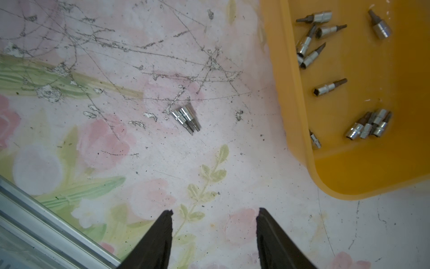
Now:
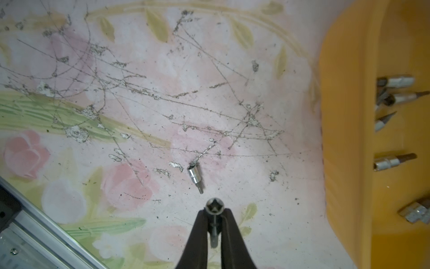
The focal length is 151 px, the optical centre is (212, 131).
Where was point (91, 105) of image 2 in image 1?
[62, 63]
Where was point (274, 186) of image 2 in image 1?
[240, 125]
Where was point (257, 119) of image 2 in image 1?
[218, 62]
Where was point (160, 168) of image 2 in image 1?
[135, 120]
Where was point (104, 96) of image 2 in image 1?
[75, 52]
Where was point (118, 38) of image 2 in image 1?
out of view
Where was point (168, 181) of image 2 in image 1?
[144, 133]
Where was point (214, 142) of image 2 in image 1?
[183, 89]
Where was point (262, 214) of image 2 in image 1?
[234, 155]
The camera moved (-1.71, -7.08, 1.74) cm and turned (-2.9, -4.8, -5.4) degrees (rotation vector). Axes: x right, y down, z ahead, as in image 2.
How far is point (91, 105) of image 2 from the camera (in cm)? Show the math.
Match in image 1: (62, 63)
Lens distortion: small, but non-square pixels can throw off triangulation
Depth ≈ 16.3 cm
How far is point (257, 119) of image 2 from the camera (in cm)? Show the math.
Match in image 1: (218, 62)
Lens distortion: small, but non-square pixels can throw off triangulation
Depth ≈ 15.4 cm
